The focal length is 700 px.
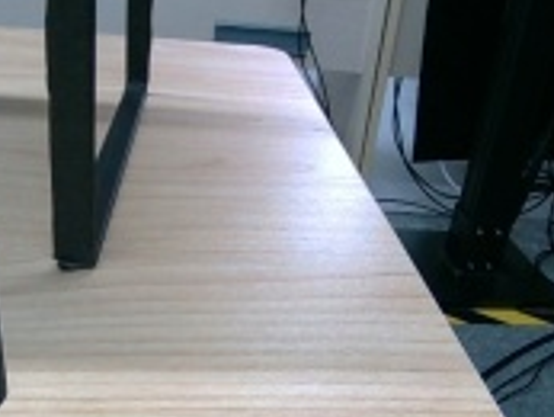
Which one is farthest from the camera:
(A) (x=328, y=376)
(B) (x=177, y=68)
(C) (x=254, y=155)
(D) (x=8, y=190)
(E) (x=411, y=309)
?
(B) (x=177, y=68)

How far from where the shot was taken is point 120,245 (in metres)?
0.226

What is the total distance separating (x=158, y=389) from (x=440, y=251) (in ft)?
4.243

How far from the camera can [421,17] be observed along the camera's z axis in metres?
1.530

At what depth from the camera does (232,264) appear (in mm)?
223

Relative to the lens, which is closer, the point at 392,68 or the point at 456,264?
the point at 456,264

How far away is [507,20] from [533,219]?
0.538 meters

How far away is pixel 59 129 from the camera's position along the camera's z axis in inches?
7.34

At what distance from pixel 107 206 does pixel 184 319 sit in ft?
0.215

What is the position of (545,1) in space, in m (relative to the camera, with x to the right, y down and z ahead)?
(0.447, -0.343, 1.157)

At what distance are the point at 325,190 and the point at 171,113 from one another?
11.5 cm

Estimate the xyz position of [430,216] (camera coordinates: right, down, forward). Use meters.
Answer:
(0.366, 0.020, 1.662)

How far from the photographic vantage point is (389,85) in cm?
163.4

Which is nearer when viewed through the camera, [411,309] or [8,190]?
[411,309]

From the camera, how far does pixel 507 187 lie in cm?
127.3

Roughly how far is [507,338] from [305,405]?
1137 mm

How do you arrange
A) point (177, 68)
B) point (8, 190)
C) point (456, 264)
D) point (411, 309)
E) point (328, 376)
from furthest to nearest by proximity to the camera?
point (456, 264) → point (177, 68) → point (8, 190) → point (411, 309) → point (328, 376)

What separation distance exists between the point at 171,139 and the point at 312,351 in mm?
168

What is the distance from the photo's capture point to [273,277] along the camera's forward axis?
0.716 feet

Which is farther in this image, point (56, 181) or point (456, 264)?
point (456, 264)

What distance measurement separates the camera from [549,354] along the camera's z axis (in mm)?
1200

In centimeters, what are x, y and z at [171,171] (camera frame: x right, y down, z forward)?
(-4.4, -1.5, 28.9)

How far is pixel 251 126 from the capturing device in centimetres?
35.4
